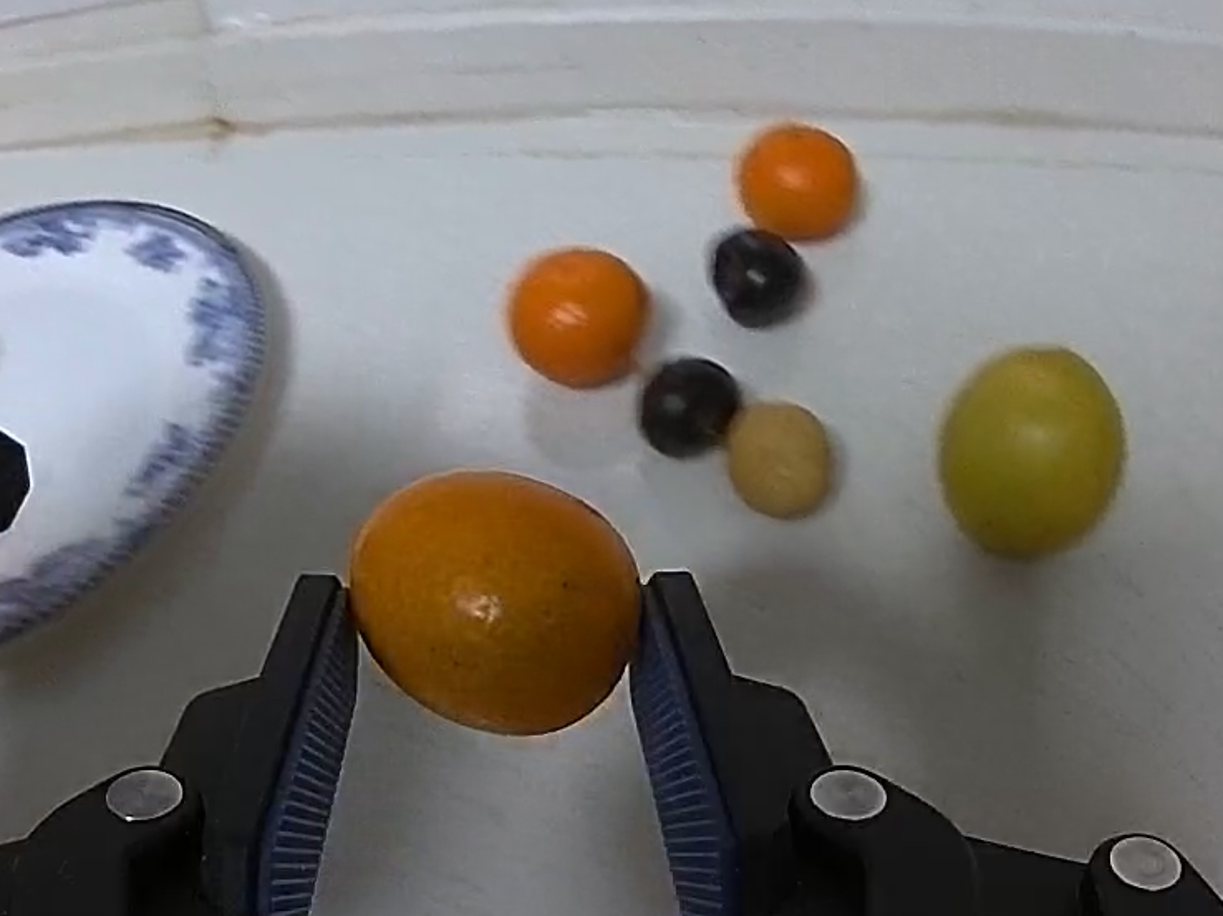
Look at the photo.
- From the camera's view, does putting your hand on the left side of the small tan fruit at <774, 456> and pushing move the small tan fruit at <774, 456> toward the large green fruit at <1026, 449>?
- yes
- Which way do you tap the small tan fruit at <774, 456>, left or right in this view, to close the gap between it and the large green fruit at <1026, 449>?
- right
